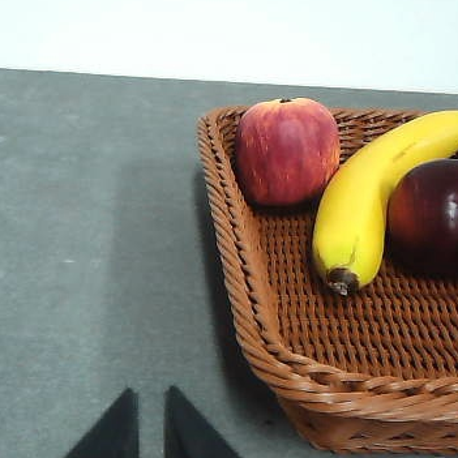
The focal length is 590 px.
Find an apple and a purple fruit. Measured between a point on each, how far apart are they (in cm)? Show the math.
Apple: pixel (286, 148), depth ≈ 37.2 cm
Purple fruit: pixel (449, 214), depth ≈ 32.2 cm
Offset in the image plane ≈ 8.9 cm
Depth offset = 37.2 - 32.2 = 5.0 cm
Straight-line distance = √(offset in the image plane² + depth offset²) = √(8.9² + 5.0²) = 10.2 cm
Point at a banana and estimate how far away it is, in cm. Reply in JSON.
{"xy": [371, 184], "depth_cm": 36.1}
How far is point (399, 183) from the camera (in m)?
0.354
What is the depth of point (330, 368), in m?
0.214
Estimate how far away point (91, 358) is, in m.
0.297
